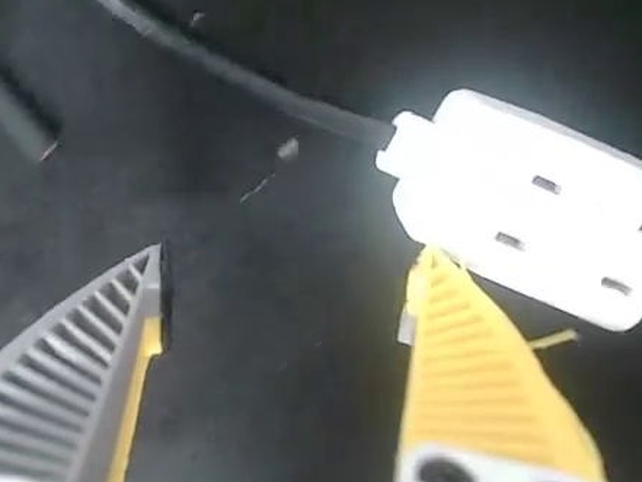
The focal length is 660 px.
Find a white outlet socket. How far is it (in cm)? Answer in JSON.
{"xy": [543, 219], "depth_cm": 12.5}
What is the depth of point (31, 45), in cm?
13.1
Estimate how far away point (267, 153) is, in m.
0.137
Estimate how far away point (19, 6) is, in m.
0.128
